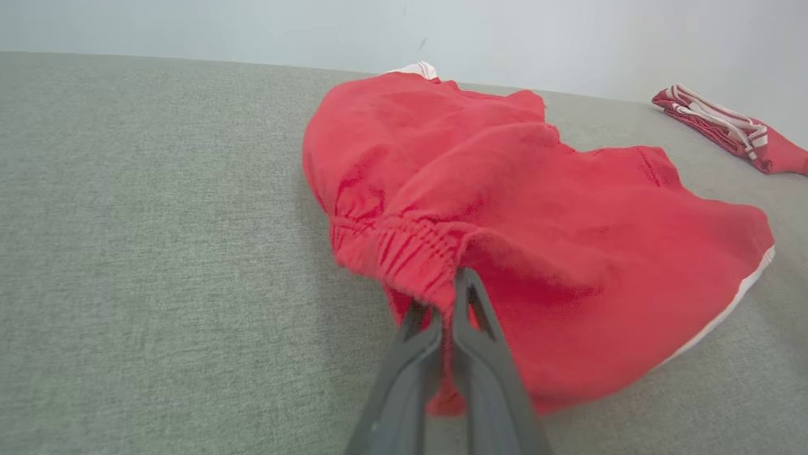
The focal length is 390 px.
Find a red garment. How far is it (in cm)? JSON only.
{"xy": [618, 260], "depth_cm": 23.7}
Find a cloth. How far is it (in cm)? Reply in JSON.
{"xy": [747, 138], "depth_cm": 44.8}
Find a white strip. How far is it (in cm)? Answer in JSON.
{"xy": [768, 255], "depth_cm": 28.9}
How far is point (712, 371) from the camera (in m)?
0.207
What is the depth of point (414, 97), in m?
0.298
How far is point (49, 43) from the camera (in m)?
0.433
